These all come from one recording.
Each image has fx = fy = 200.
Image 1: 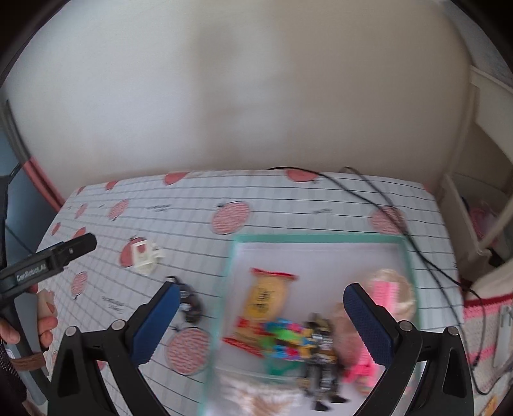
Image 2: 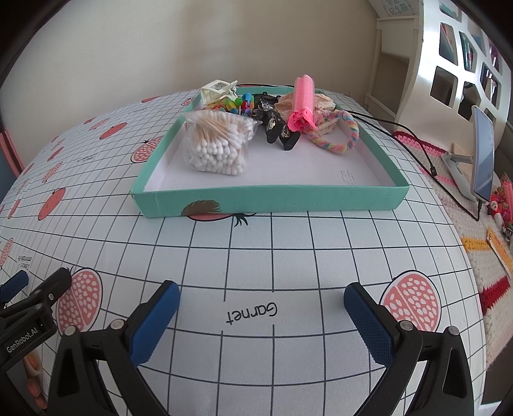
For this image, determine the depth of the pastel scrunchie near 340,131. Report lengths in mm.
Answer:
245 millimeters or so.
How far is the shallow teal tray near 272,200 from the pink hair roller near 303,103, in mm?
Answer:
Approximately 158 millimeters.
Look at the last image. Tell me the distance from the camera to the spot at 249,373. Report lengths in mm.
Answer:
Roughly 85 millimeters.
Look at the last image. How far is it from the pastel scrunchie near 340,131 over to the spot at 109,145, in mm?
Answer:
Somewhere around 386 millimeters.
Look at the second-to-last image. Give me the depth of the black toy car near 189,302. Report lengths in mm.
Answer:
212 millimeters from the camera.
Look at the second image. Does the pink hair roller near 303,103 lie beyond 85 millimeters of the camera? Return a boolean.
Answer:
true
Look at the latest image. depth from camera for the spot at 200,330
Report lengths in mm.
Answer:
Around 99 millimeters.
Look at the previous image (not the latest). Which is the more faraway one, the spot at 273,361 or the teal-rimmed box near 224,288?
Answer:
The teal-rimmed box near 224,288 sits farther back.
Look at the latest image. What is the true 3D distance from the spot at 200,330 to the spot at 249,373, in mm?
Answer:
That's roughly 38 millimeters.
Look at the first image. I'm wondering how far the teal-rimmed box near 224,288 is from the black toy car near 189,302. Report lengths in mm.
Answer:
Roughly 47 millimeters.
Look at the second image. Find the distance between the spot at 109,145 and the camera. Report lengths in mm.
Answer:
Roughly 254 millimeters from the viewpoint.
